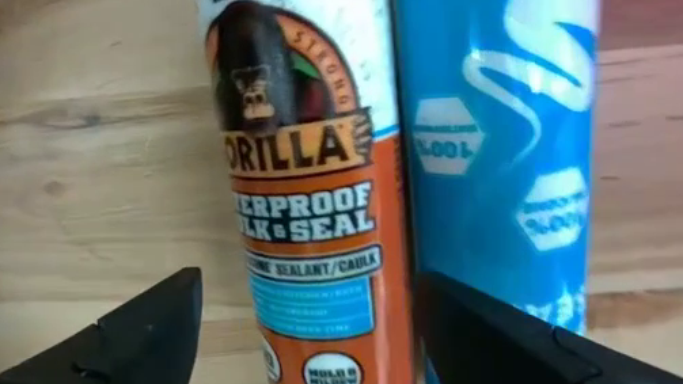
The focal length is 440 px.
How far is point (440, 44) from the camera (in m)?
0.110
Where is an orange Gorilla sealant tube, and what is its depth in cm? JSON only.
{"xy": [295, 239], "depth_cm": 11.8}
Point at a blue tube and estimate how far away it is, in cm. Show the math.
Position in the image: (505, 144)
Edge pixels: (409, 149), (589, 149)
Span in the image = 589 - 409 = 180 px
True span: about 4.8 cm
Depth = focal length * true span / span in the image = 440 * 4.8 / 180 = 11.7 cm
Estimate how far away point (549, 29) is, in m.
0.103
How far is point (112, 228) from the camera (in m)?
0.167
